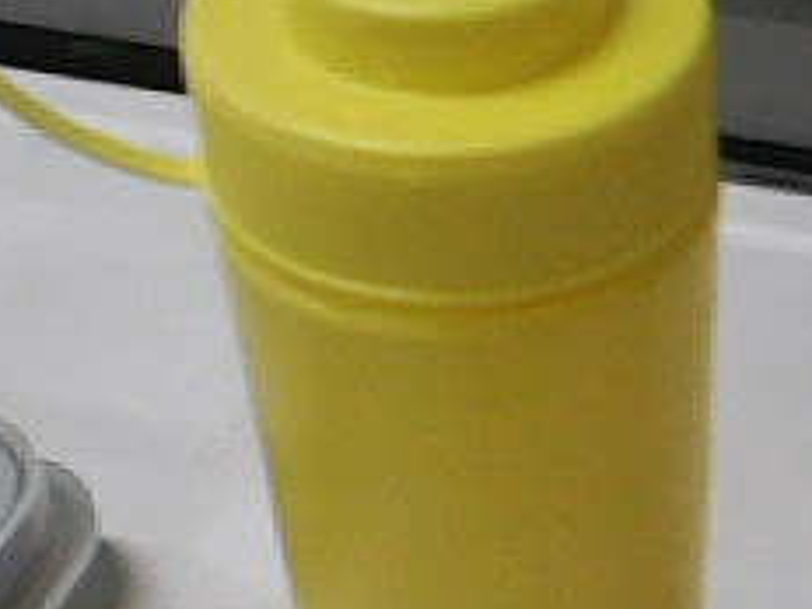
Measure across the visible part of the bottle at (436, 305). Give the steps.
Physical size: about 5.6 cm
Edge pixels: (245, 344), (711, 250)
Size in the image = sqrt((711 - 245)^2 + (344 - 250)^2) = 475 px
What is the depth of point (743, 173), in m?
0.46
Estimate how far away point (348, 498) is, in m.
0.21
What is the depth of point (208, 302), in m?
0.41
